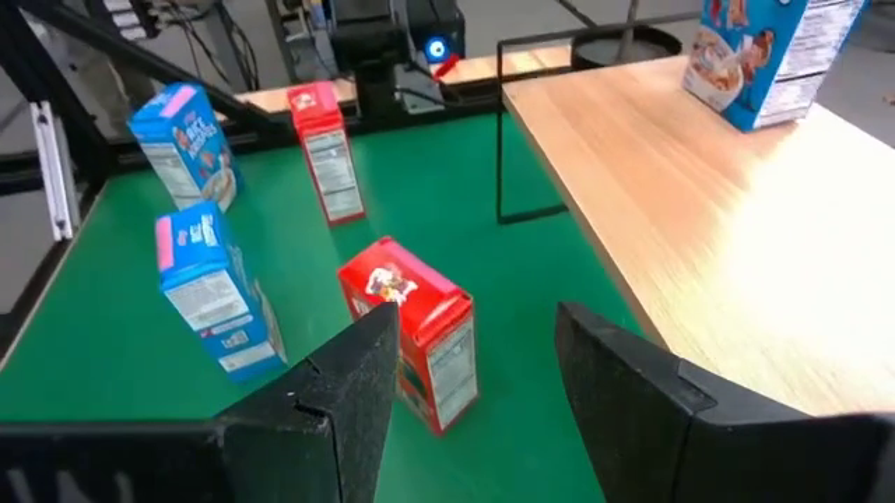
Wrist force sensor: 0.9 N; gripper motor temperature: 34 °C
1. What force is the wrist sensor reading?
0.9 N
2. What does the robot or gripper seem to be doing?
Probably reaching to pick up a carton
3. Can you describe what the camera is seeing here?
Several red and blue cartons stand on a green surface, with a light wooden tabletop to the right holding another blue box. Two black gripper fingers reach in from the bottom of the view. Cables and dark equipment are visible in the background.
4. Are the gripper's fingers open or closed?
Open
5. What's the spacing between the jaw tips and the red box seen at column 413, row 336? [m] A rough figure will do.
0.13
